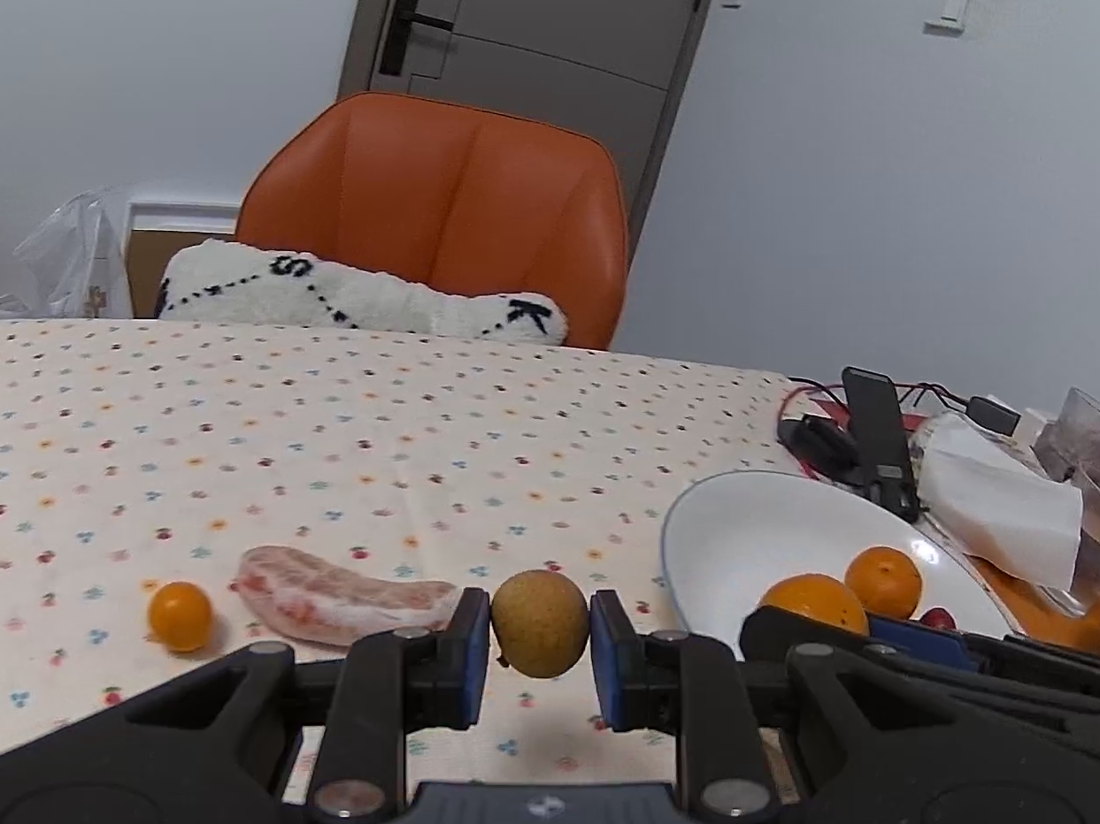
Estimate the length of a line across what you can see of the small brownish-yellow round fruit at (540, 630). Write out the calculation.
Physical span ≈ 2.6 cm
Endpoints: (540, 570), (540, 679)
Apparent span = 679 − 570 = 109 px
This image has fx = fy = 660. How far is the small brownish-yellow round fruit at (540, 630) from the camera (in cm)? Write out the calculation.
Distance from the camera = focal length × physical span ÷ apparent span = 660 × 2.6 ÷ 109 = 15.7 cm
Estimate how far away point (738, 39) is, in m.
1.376
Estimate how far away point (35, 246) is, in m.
1.067
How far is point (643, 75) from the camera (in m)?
1.564
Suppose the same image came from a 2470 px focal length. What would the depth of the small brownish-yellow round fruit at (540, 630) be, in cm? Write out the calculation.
Distance from the camera = focal length × physical span ÷ apparent span = 2470 × 2.6 ÷ 109 = 58.9 cm
